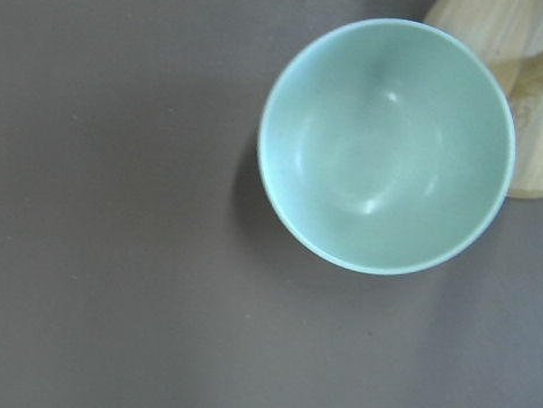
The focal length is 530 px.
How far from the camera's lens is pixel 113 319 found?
1.063ft

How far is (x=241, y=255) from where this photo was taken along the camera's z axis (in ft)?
1.089

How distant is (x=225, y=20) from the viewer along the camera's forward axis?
33.3 cm

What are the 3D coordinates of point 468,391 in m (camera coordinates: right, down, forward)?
(0.124, 0.119, 0.344)

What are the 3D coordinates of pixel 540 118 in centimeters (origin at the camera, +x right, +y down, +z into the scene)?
(16.5, -5.3, 34.0)

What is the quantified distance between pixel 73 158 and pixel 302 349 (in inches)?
7.33

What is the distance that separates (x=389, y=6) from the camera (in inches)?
13.46

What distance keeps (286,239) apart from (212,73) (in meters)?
0.113

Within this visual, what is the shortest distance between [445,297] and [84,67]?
0.268 m

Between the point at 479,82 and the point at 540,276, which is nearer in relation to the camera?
the point at 479,82

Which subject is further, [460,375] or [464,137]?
[460,375]

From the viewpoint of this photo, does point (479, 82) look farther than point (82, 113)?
No

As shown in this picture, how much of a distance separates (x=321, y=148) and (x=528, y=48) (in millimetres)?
139

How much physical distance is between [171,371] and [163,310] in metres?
0.038

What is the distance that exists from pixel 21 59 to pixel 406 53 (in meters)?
0.229

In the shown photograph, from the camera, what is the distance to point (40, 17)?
0.323m

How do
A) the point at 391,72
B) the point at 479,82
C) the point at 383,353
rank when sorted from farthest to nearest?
the point at 383,353 → the point at 391,72 → the point at 479,82

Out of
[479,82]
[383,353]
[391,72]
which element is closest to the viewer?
[479,82]

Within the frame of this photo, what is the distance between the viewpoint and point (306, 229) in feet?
0.957

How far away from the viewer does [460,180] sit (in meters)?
0.313

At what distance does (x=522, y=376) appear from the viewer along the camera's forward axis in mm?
347

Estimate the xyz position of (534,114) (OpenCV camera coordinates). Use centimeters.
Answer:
(16.1, -5.5, 34.0)

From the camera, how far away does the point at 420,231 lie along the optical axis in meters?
0.313
